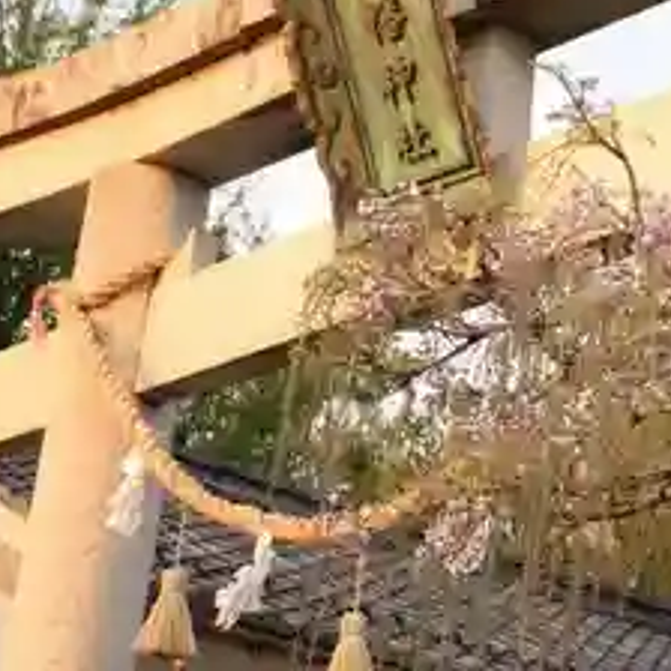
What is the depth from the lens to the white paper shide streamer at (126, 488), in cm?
587.1
